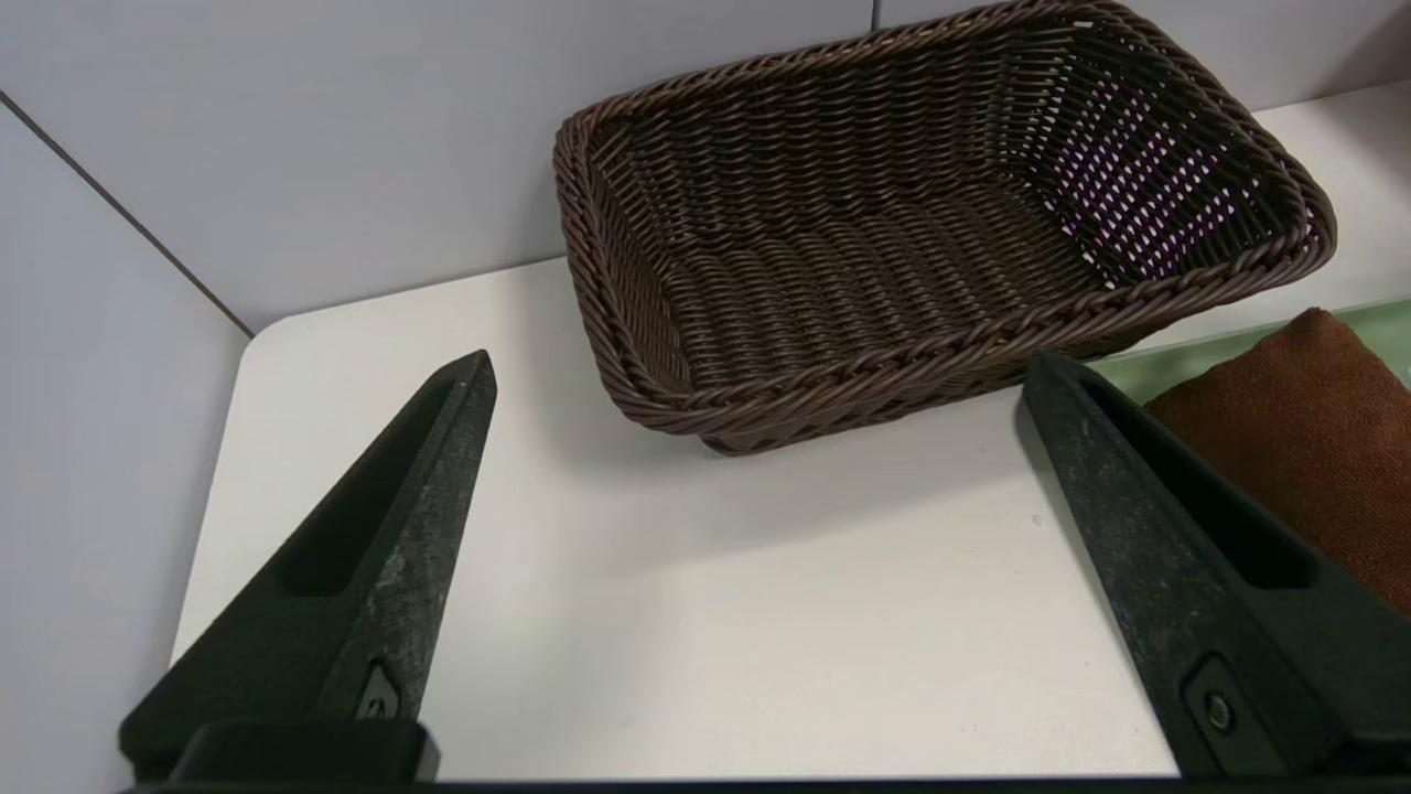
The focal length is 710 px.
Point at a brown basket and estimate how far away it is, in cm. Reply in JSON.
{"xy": [915, 221], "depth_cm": 41.5}
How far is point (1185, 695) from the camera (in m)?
0.080
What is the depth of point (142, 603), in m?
0.336
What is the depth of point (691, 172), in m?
0.386
